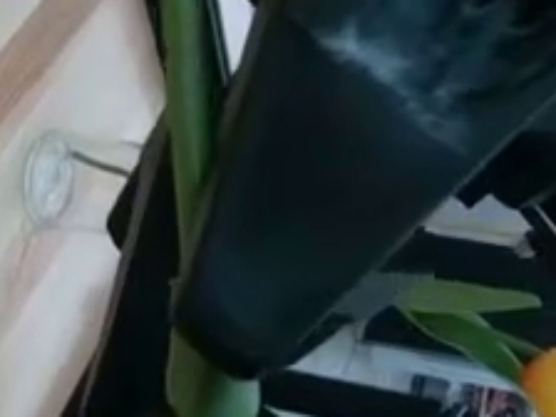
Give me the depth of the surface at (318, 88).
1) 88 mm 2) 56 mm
1
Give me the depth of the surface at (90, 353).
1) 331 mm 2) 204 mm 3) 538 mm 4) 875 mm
3
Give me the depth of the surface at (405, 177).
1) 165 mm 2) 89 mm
2
